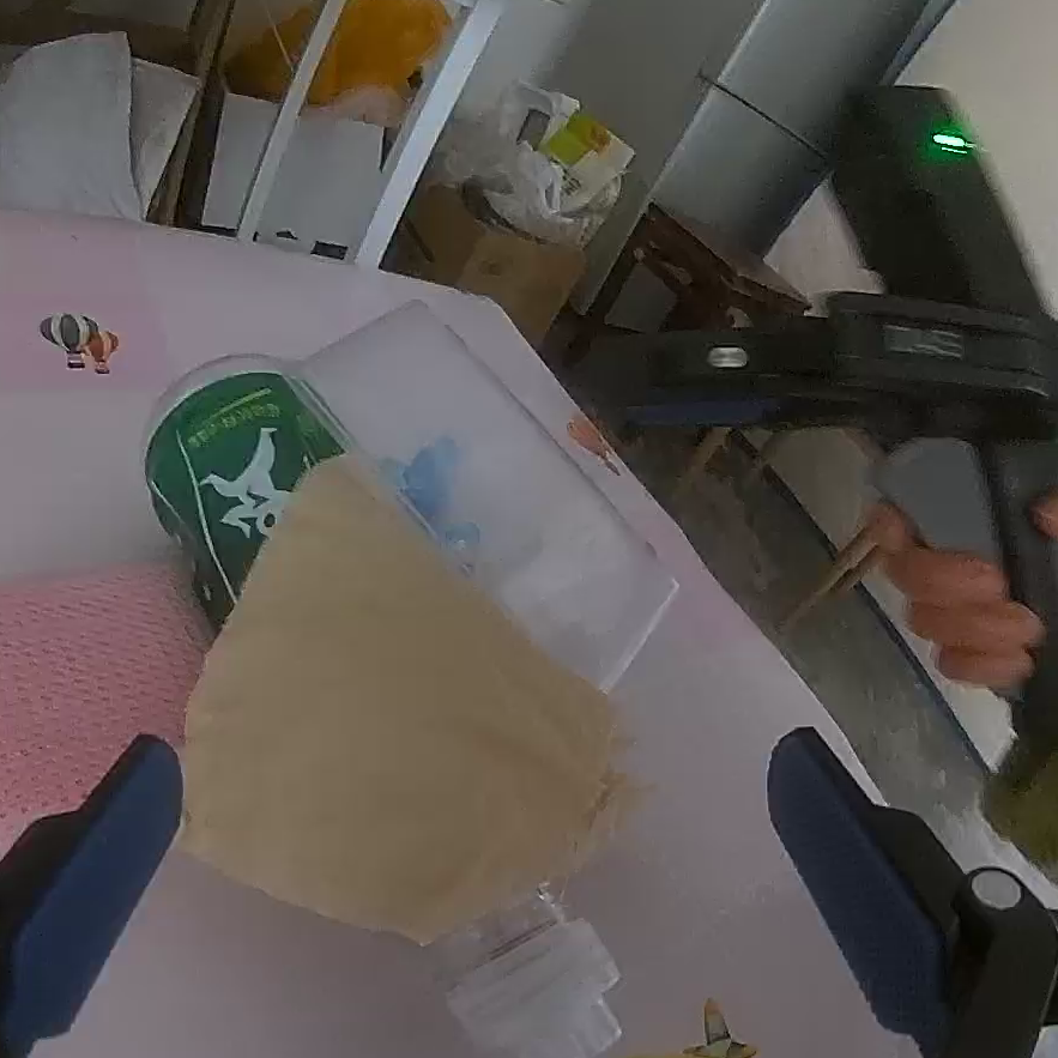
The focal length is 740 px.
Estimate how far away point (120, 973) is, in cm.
14.5
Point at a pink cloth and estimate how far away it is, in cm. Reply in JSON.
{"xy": [10, 697], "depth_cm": 15.1}
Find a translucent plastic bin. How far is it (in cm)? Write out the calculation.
Pixel: (457, 443)
Edges: (357, 332), (638, 650)
Size in the image = √((638 - 357)² + (650 - 332)²) = 424 px
Real size ≈ 13.7 cm
Distance = focal length × real size / size in the image = 740 × 13.7 / 424 = 23.9 cm
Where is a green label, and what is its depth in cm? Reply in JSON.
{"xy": [236, 443], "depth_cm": 20.8}
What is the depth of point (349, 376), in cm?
22.9
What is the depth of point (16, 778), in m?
0.139
